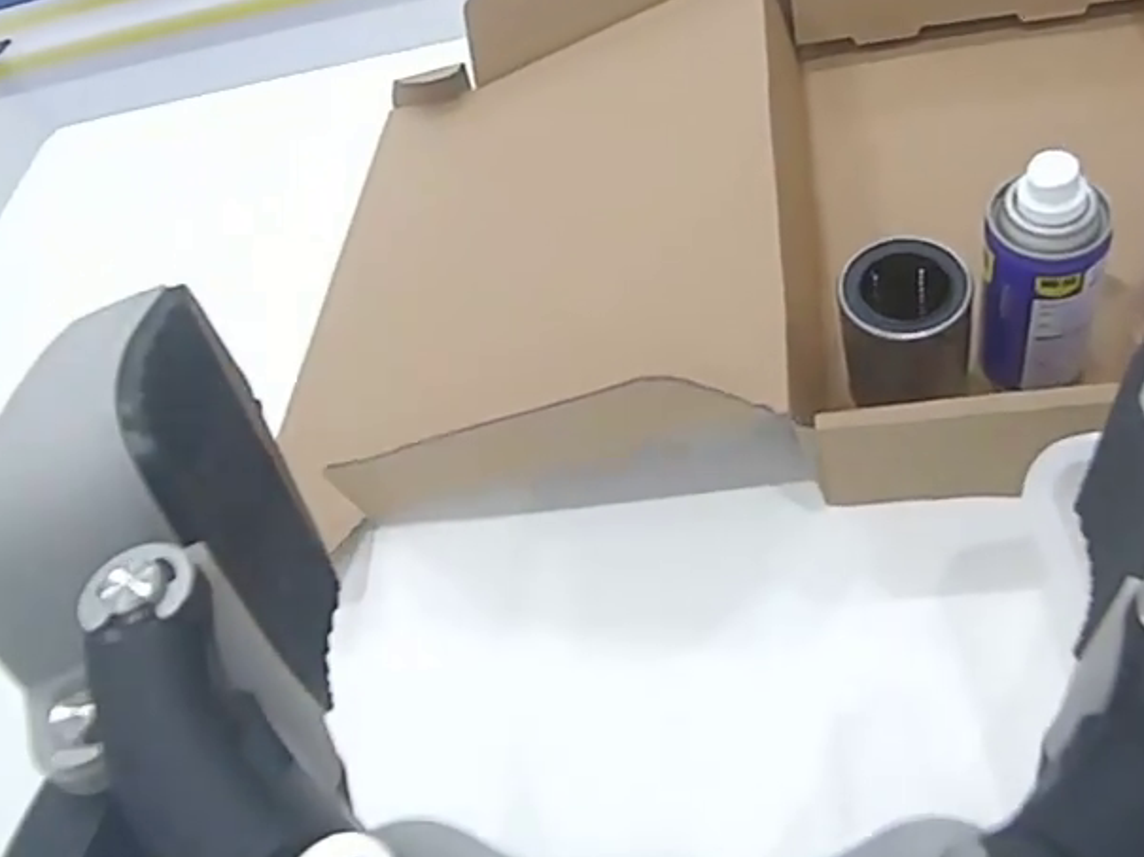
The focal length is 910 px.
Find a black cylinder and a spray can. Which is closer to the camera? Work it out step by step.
Black cylinder: at (904, 299), depth: about 36.7 cm
Spray can: at (1046, 222), depth: about 31.3 cm
Comparison: 31.3 < 36.7
Answer: spray can
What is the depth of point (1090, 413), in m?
0.31
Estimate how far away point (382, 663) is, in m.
0.37
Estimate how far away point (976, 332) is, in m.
0.41
